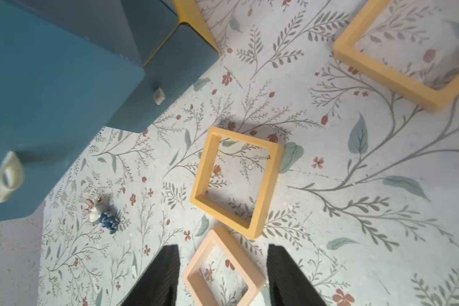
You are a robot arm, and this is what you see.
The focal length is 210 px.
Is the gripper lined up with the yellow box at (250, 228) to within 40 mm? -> No
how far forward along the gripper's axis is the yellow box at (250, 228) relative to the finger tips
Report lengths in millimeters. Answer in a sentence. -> Counting only the direction the gripper points, the yellow box at (250, 228) is ahead of the jaw tips by 86 mm.
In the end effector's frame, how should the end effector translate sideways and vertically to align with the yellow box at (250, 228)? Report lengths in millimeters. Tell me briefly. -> The gripper should go 27 mm right and 77 mm down.
